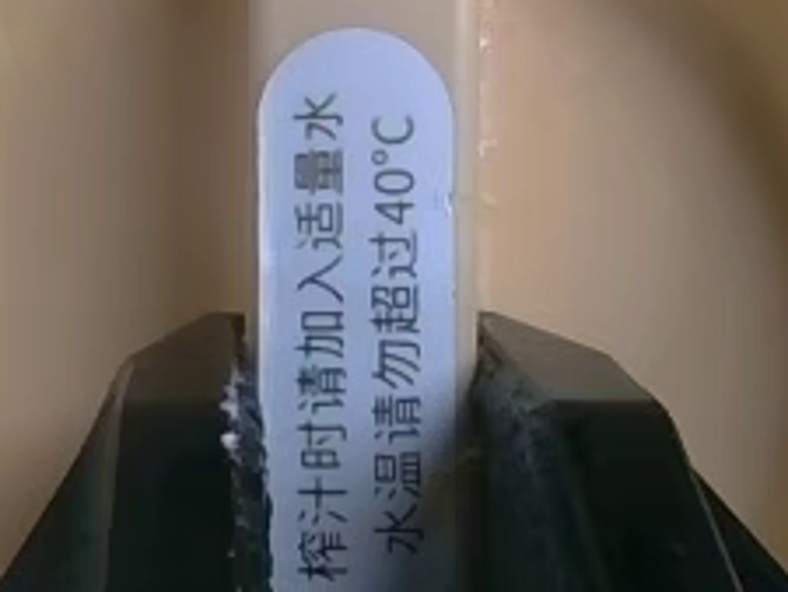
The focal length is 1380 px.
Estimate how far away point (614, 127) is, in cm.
11.0
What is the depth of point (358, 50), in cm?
9.3
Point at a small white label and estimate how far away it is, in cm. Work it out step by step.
Pixel: (355, 117)
Opposite edges: (260, 339), (453, 339)
Size in the image = 453 - 260 = 193 px
Physical size ≈ 1.3 cm
Depth = focal length × physical size / size in the image = 1380 × 1.3 / 193 = 9.3 cm
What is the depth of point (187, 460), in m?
0.076
